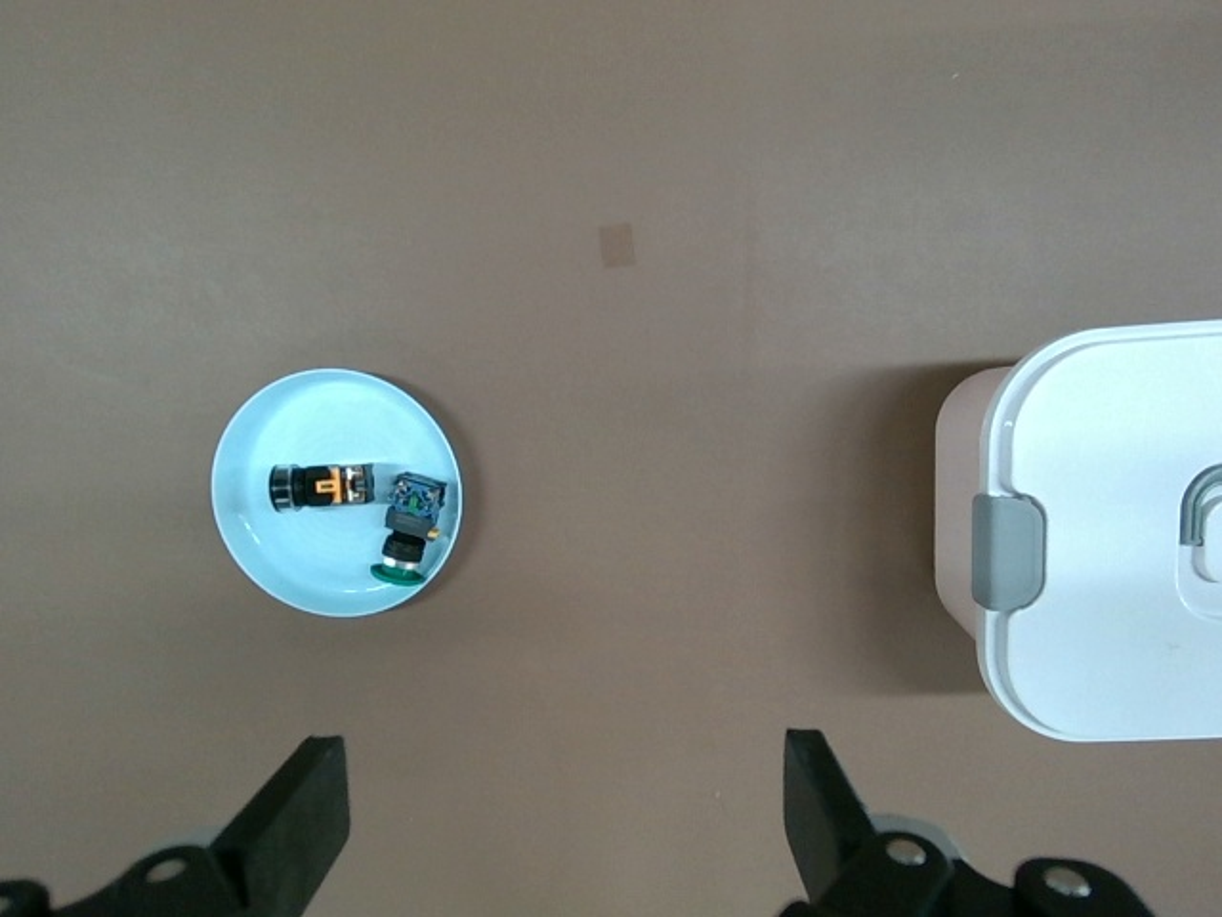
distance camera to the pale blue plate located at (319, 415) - 54.7 centimetres
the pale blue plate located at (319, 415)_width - 18.2 centimetres
